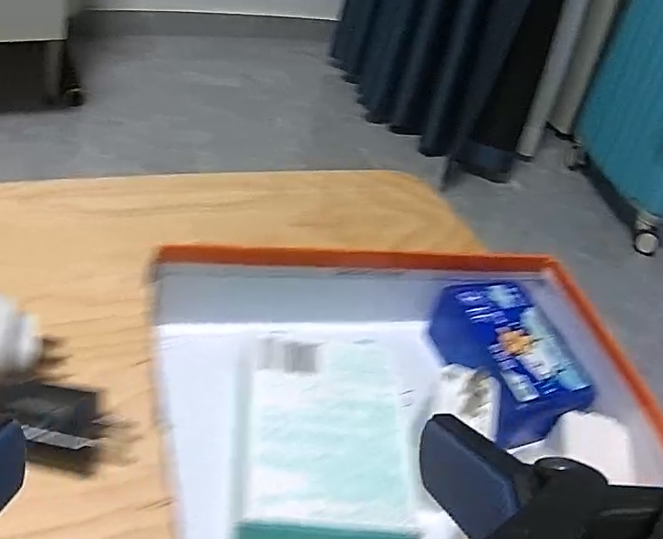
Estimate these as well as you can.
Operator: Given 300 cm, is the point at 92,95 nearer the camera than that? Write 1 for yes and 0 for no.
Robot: 1
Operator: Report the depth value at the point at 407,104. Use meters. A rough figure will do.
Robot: 1.41 m
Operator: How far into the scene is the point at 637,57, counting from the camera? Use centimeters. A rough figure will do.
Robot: 133 cm
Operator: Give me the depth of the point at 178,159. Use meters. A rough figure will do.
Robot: 1.18 m
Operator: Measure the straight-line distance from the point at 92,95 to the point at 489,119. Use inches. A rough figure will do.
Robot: 31 in
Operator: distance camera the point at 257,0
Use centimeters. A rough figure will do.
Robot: 163 cm
